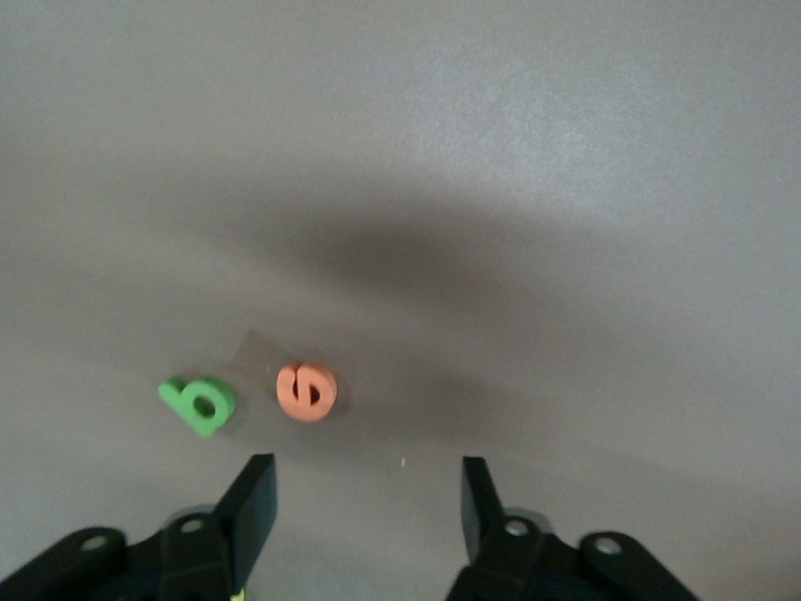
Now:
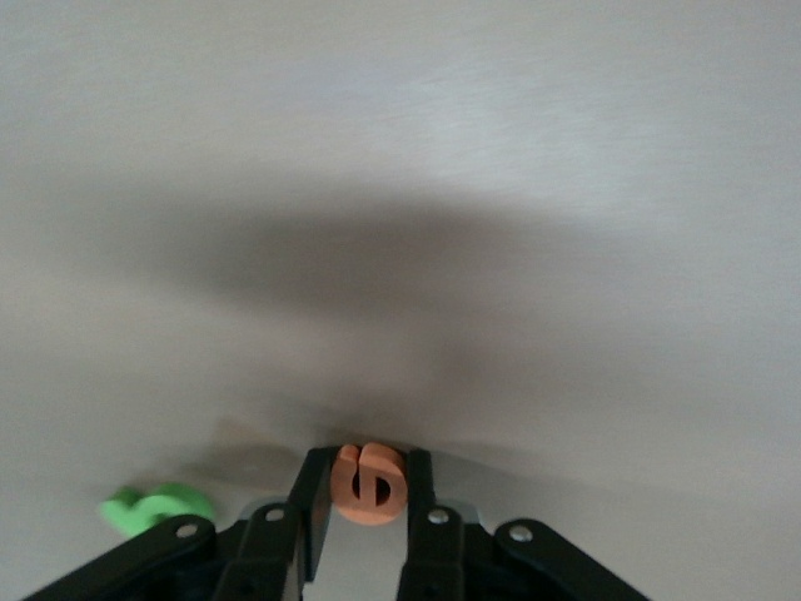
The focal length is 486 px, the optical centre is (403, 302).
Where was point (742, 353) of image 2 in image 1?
[638, 313]
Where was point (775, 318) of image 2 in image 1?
[663, 289]
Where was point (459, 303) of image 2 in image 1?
[429, 258]
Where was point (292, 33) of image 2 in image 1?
[322, 50]
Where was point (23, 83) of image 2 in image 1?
[130, 73]
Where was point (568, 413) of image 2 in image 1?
[505, 348]
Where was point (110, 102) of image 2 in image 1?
[189, 91]
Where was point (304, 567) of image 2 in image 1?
on the gripper
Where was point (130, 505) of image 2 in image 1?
[179, 389]
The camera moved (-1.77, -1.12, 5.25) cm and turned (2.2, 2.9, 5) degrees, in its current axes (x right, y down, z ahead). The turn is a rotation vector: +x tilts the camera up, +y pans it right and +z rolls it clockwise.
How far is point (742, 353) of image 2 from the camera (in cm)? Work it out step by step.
In image 1: (638, 313)
Lens distortion: small
With the camera's turn undone = (638, 313) rotated by (-2.2, -2.9, -5) degrees = (609, 312)
Parallax in x = 609 − 742 = -133 px
Pixels from centre = 609 − 403 = 206 px
Depth = (focal length × move right − pixels from centre × move ahead) / parallax = (486 × (-1.77) − 206 × 5.25) / (-133) = (-860.22 − 1081.5) / (-133) = -1941.72 / (-133) = 14.6 cm
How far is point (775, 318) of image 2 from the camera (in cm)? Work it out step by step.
In image 1: (663, 289)
Lens distortion: small
With the camera's turn undone = (663, 289) rotated by (-2.2, -2.9, -5) degrees = (631, 287)
Parallax in x = 631 − 775 = -144 px
Pixels from centre = 631 − 403 = 228 px
Depth = (focal length × move right − pixels from centre × move ahead) / parallax = (486 × (-1.77) − 228 × 5.25) / (-144) = (-860.22 − 1197) / (-144) = -2057.22 / (-144) = 14.3 cm
